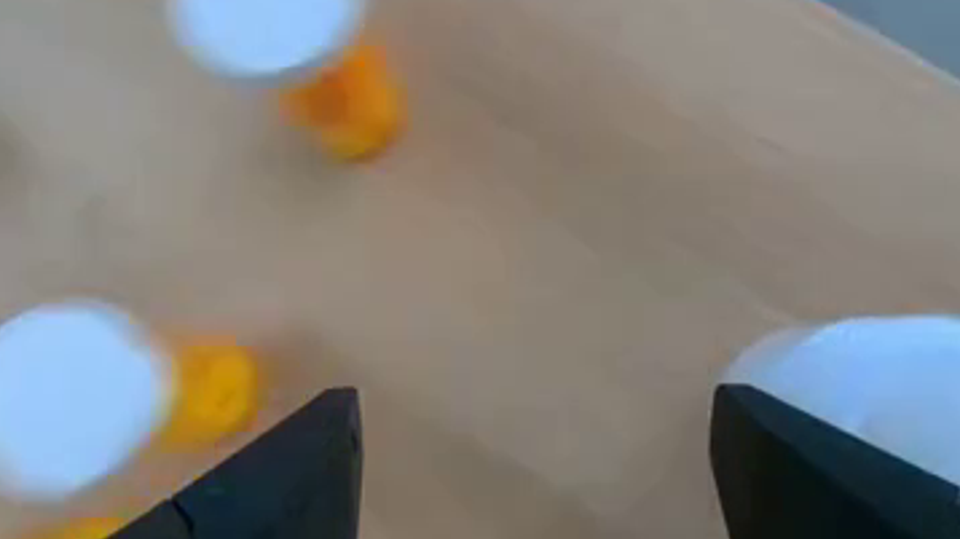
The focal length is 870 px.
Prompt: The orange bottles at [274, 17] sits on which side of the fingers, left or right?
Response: left

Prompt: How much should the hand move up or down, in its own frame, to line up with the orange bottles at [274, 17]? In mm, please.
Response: 46 millimetres up

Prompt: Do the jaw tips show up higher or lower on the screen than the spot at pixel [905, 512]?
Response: higher

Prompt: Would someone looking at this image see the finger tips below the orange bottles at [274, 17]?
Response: yes

